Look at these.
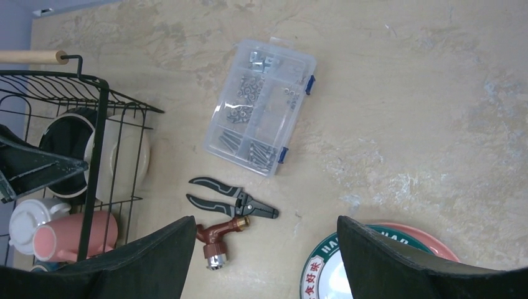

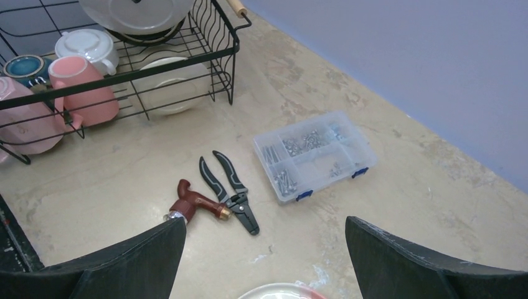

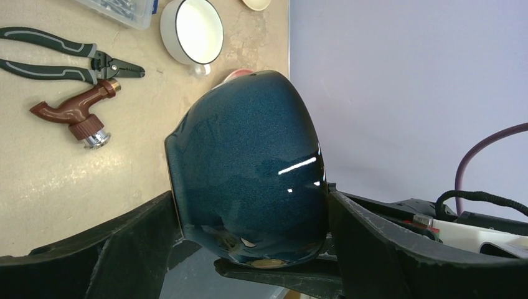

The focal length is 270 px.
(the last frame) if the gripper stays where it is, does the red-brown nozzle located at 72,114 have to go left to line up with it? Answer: No
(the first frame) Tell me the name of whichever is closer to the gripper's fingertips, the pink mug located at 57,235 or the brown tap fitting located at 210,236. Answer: brown tap fitting
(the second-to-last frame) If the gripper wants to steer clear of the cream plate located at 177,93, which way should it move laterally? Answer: right
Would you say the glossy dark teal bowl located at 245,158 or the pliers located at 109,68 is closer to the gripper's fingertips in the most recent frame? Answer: glossy dark teal bowl
